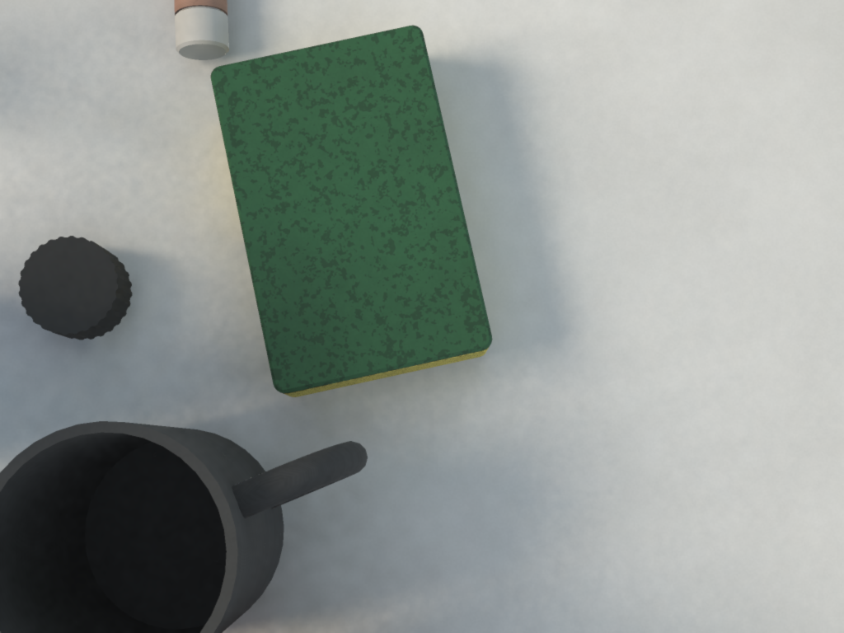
> How much distance separates the camera from the sponge seen at 350,212? Tell me briefly.
0.384 m.
> Can you tell how far the mug seen at 145,527 is from the camera? Tell me briefly.
0.401 m or so.
> Depth estimate for point 320,441, please. Tell me briefly.
Close to 0.408 m.
> What distance is the cap seen at 75,288 from the camera at? Tell me briefly.
Estimated at 0.395 m.
> Work out how far point 693,217 is from the camera's viewpoint. Tell me briefly.
Point 693,217 sits about 0.416 m away.
> Quick one: depth of point 57,548? Tell me briefly.
Approximately 0.370 m.
